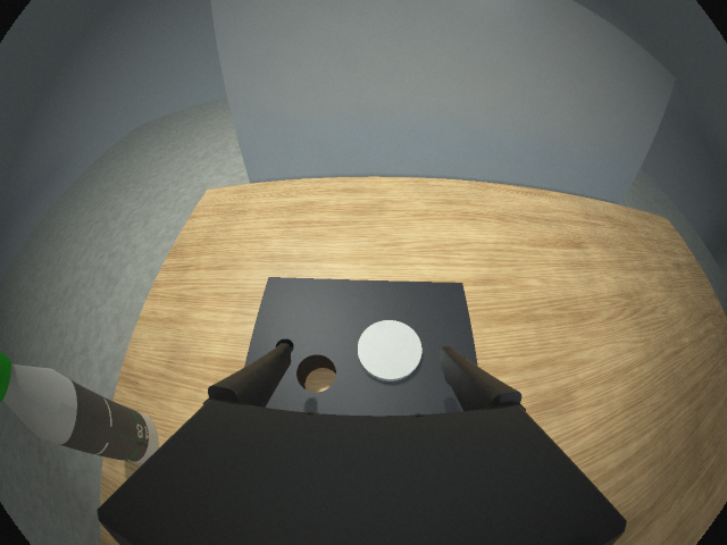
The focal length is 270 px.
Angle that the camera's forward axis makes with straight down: 39 degrees
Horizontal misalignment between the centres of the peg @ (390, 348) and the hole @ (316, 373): 6 cm
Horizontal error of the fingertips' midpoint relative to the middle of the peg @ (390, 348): 3 cm
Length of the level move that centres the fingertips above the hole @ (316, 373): 4 cm
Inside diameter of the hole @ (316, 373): 3 cm
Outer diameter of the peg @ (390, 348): 5 cm
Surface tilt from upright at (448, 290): 90 degrees
